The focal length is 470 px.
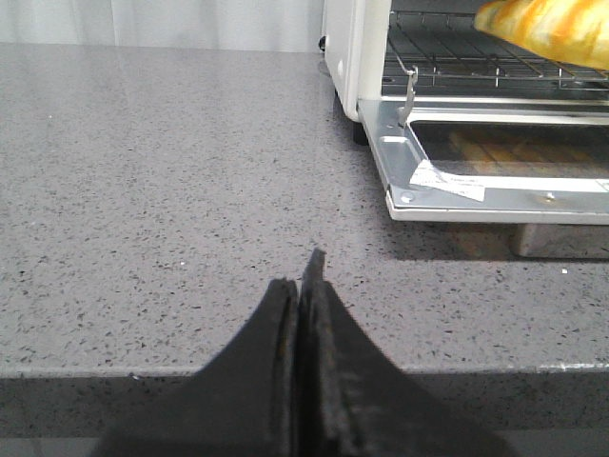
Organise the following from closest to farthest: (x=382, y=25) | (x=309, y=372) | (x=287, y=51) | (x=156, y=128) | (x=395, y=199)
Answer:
(x=309, y=372)
(x=395, y=199)
(x=382, y=25)
(x=156, y=128)
(x=287, y=51)

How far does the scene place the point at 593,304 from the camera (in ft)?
0.738

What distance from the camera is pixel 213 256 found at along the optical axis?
24.8cm

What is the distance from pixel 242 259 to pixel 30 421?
11.2 cm

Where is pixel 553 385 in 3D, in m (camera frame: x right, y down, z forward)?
(0.100, 0.072, 0.191)

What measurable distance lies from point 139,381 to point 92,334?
0.033 m

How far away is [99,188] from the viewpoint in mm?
310

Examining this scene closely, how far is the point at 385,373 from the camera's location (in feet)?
0.247

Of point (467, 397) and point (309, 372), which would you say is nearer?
point (309, 372)

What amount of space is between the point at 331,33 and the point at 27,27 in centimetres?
49.8

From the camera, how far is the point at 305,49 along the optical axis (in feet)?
2.392

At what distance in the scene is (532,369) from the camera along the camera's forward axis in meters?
0.189

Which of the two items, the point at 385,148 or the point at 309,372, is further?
the point at 385,148

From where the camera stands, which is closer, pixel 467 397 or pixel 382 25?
pixel 467 397

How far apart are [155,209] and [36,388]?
0.421 ft

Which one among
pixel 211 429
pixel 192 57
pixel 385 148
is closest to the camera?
pixel 211 429

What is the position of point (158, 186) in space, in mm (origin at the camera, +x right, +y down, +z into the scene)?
(-99, -14, 317)

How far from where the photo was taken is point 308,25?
71.3 centimetres

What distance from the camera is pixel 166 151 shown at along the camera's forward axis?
37.0 cm

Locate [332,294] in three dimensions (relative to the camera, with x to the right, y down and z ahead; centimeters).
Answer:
(0.6, 2.0, 10.9)

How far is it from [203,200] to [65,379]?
14.3 centimetres

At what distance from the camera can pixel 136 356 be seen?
0.188 metres

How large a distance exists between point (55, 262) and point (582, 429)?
0.842 ft
